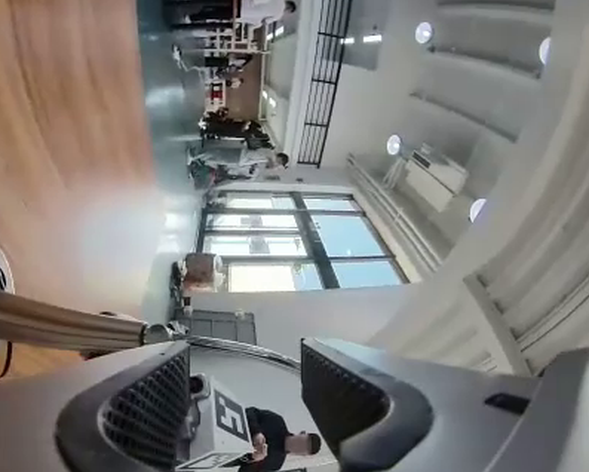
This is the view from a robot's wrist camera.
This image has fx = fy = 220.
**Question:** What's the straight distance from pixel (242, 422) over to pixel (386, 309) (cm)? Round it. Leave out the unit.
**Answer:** 400

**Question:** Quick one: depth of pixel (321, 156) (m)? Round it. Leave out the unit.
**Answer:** 6.87

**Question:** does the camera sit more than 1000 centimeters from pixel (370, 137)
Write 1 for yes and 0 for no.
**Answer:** 0

